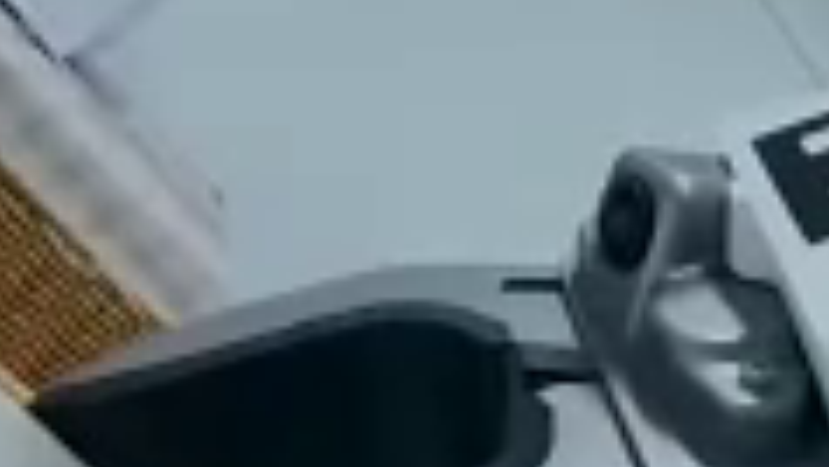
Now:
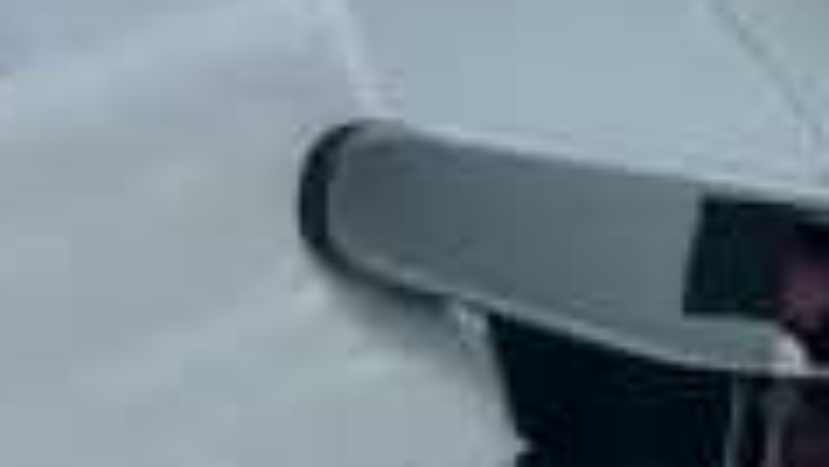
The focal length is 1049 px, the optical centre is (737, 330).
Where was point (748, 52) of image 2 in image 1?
out of view
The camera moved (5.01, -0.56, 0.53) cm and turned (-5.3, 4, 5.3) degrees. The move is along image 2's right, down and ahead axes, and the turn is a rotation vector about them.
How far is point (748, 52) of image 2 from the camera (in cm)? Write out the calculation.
In image 1: out of view, so can't triangulate
Depth by eye ≈ 286.5 cm
